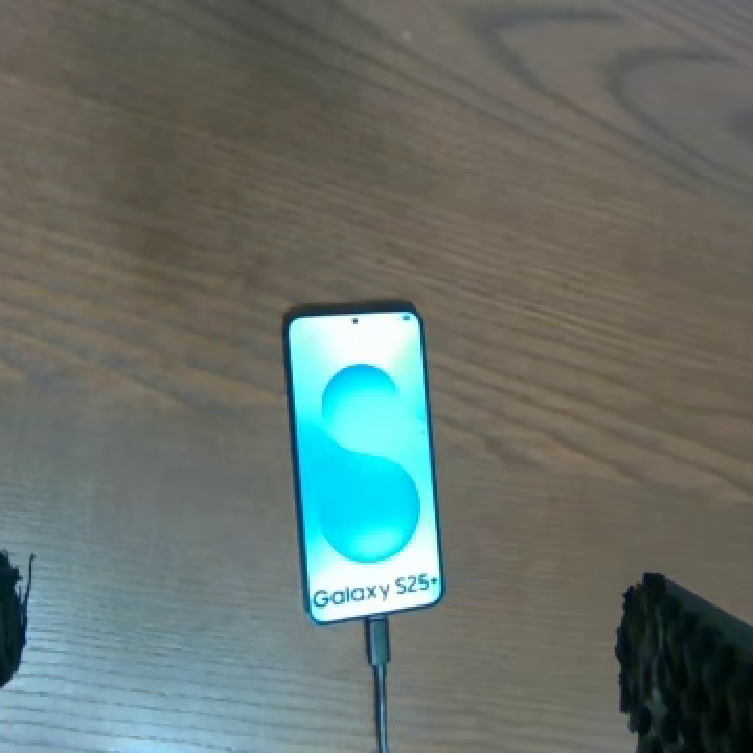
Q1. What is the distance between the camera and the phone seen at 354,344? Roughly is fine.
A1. 35 cm

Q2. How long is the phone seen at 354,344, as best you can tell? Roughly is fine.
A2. 16 cm

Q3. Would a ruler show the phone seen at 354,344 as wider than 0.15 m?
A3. no

